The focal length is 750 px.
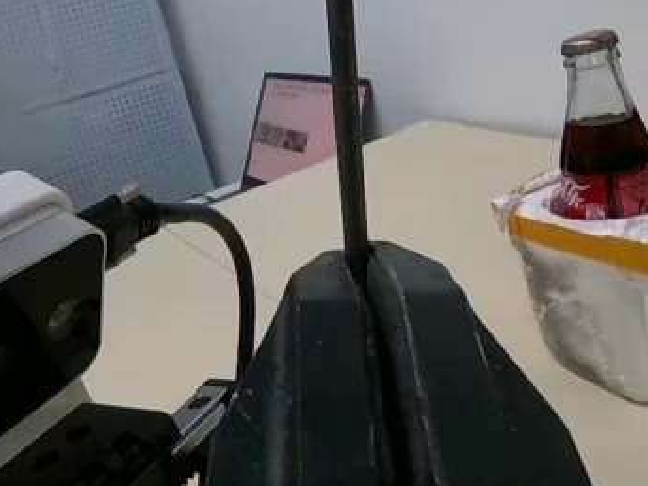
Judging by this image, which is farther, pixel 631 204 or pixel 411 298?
pixel 631 204

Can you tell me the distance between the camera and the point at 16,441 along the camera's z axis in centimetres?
15.5

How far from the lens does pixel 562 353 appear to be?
0.43 metres

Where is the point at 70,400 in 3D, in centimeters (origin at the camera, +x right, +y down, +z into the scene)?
(-5.7, 3.5, 16.5)

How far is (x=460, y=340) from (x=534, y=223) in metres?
0.34

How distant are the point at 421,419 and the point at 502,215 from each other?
0.36 metres

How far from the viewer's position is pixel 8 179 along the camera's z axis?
6.16 inches

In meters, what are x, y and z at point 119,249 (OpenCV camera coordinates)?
(-0.050, 0.002, 0.180)

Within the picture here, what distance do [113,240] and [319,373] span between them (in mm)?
118

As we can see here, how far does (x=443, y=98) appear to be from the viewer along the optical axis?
905 mm

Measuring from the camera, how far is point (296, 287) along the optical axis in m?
0.08

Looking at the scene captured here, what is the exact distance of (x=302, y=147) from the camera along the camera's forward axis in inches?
45.21

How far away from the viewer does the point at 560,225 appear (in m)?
0.38

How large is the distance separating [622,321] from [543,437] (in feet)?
1.10

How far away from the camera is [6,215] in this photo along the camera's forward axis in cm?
14.7

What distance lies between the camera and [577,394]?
1.361ft

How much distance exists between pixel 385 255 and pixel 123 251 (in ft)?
0.36

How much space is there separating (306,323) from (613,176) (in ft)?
1.11

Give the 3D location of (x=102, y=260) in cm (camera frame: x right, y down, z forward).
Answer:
(-4.9, 0.4, 16.1)

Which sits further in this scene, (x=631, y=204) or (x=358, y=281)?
(x=631, y=204)
